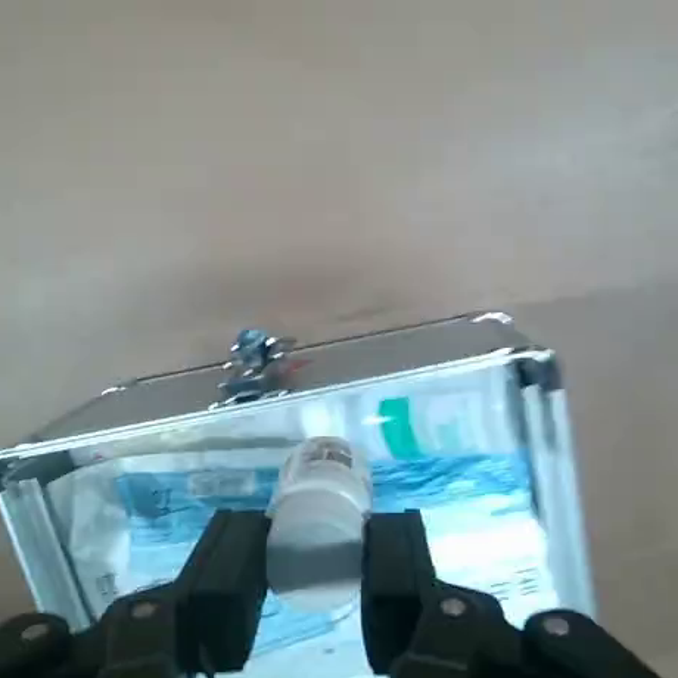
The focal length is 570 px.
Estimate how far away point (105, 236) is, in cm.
34.6
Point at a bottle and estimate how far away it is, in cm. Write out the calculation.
Location: (322, 501)
Endpoints: (269, 516), (363, 530)
Span in pixels = √((363 - 269)² + (530 - 516)²) = 95 px
True span ≈ 2.3 cm
Depth = focal length · true span / span in pixels = 570 · 2.3 / 95 = 13.8 cm
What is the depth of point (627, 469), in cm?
35.1
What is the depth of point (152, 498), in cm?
27.7
